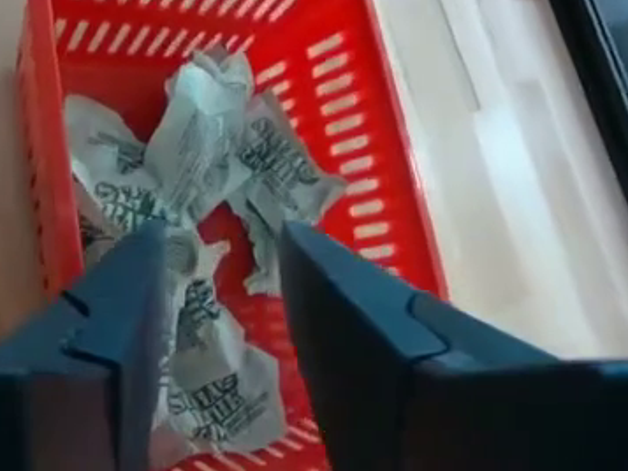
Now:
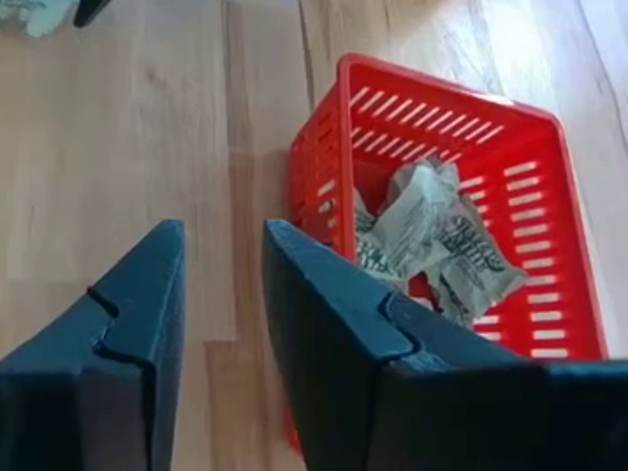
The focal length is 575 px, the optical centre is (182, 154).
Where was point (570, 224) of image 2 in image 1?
[388, 108]
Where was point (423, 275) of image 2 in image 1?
[224, 206]
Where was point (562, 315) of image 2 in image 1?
[389, 226]
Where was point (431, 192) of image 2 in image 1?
[210, 100]
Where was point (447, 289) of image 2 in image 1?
[257, 216]
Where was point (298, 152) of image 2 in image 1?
[23, 72]
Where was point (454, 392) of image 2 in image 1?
on the gripper
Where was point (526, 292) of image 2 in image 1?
[347, 204]
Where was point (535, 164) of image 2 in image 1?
[342, 36]
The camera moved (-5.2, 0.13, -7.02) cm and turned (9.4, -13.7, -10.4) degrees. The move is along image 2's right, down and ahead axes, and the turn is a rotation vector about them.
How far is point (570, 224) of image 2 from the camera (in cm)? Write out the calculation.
Match in image 1: (388, 108)
Lens distortion: small
Without the rotation = (388, 108) rotated by (-9.4, 13.7, 10.4) degrees = (559, 260)
Shift in y = 260 - 224 = 36 px
Pixels from centre = 260 - 154 = 106 px
Depth = (focal length * move down - pixels from centre * move ahead) / shift = (575 * 0.13 - 106 * (-7.02)) / 36 = (74.75 - (-744.12)) / 36 = 818.87 / 36 = 22.7 cm
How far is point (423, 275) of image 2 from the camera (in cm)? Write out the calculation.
Match in image 1: (224, 206)
Lens distortion: small
Without the rotation = (224, 206) rotated by (-9.4, 13.7, 10.4) degrees = (350, 329)
Shift in x = 350 - 423 = -73 px
Pixels from centre = 350 - 182 = 168 px
Depth = (focal length * move right - pixels from centre * move ahead) / shift = (575 * (-5.2) - 168 * (-7.02)) / (-73) = (-2990 - (-1179.36)) / (-73) = -1810.64 / (-73) = 24.8 cm
